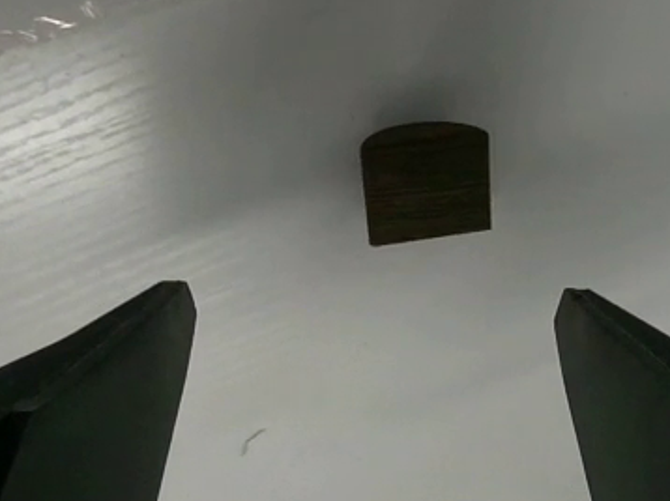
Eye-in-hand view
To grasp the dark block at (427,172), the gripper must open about 3.5 cm.
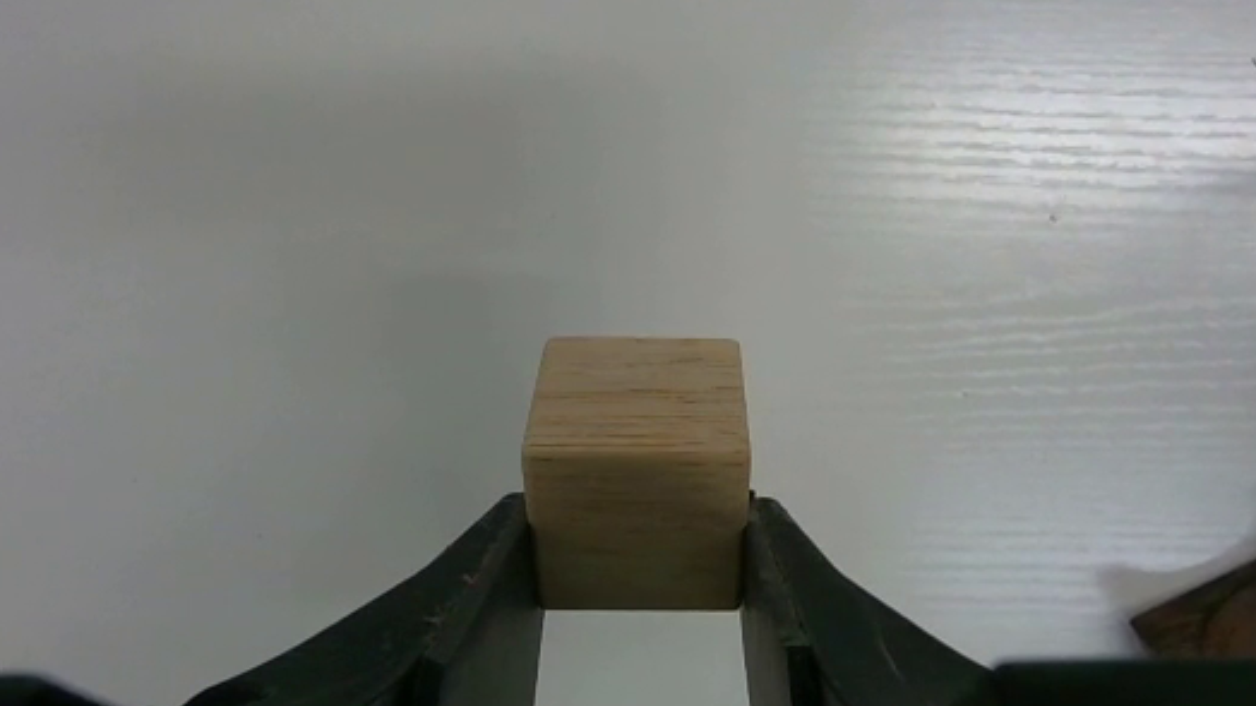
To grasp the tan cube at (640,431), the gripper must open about 3.0 cm.
